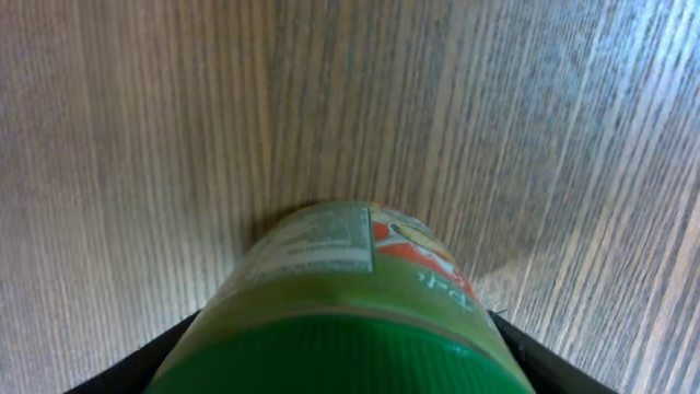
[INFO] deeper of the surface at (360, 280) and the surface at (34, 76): The surface at (34, 76)
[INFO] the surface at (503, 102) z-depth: 96 mm
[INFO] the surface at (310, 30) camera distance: 94 mm
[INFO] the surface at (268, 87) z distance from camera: 98 mm
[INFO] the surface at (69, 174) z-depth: 108 mm
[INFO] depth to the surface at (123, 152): 105 mm
